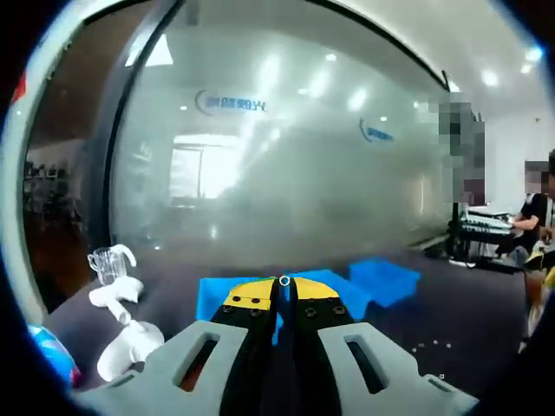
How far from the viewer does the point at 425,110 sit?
90.2cm

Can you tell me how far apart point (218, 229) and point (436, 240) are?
1.353 meters

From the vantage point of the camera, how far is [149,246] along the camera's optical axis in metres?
0.465

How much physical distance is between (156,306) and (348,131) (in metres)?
0.818

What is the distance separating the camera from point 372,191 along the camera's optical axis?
2.359ft

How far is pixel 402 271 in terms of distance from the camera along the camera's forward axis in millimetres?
366

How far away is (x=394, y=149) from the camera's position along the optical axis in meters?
0.765

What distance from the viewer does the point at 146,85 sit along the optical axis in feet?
1.403

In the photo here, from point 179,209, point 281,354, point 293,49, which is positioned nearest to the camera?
point 281,354

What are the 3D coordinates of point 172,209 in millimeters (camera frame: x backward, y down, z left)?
(-491, 27, 340)

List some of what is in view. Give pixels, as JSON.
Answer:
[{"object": "blue bins", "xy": [382, 278]}, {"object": "small washer", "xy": [284, 282]}]

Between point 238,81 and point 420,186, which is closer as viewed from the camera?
point 238,81

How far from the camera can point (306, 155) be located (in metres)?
0.617

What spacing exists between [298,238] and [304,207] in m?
0.109

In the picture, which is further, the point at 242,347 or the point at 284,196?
the point at 284,196

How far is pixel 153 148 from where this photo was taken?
0.462 meters

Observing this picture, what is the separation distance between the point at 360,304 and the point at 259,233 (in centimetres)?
38.5

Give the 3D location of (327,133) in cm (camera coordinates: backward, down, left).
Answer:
(-64.1, -25.1, -16.4)
